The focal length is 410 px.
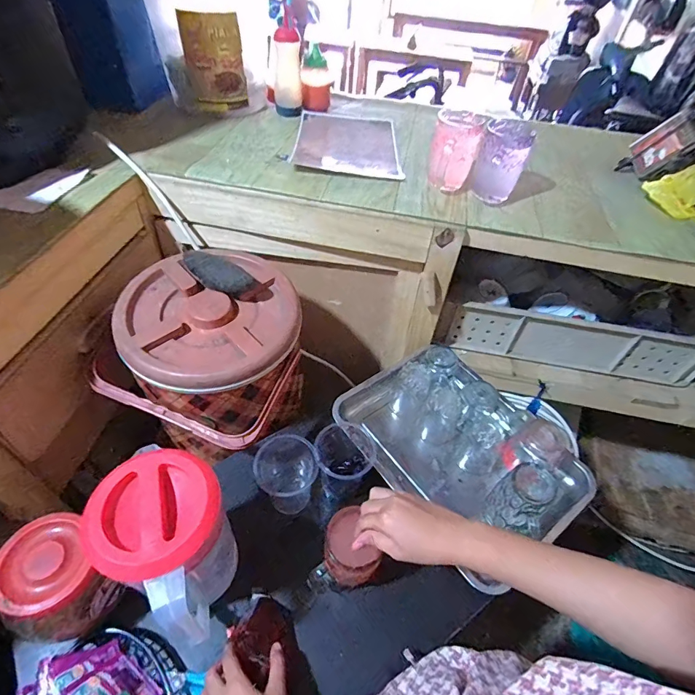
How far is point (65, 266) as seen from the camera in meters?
0.592

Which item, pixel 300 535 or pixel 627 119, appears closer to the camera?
pixel 300 535

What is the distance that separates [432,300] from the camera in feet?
2.470

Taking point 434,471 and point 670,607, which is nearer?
point 670,607

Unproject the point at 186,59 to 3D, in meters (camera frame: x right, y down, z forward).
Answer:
(-0.318, -0.568, 0.808)

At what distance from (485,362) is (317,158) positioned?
546mm

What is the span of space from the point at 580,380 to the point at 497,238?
16.90 inches

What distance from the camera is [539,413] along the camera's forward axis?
924mm

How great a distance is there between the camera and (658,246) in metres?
0.671

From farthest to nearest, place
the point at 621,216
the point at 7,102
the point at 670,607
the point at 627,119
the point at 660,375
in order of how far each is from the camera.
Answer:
the point at 627,119 → the point at 660,375 → the point at 621,216 → the point at 7,102 → the point at 670,607

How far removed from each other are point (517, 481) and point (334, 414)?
0.310 meters

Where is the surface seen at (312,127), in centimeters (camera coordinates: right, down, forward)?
(-7.7, -47.9, 89.0)

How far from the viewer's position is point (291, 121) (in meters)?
0.895

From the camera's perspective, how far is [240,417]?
0.650 meters

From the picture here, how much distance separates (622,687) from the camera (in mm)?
253

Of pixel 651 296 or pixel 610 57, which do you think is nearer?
pixel 651 296

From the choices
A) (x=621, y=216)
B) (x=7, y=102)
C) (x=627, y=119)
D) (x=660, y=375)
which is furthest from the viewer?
(x=627, y=119)

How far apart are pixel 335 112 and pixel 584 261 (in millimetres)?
643

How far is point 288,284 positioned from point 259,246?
17.0 centimetres

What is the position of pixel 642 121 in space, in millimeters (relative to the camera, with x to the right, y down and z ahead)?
(1489, -1143, 2071)

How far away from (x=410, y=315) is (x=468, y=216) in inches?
8.80

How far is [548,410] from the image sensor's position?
91.7cm

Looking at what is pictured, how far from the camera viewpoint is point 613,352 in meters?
0.864
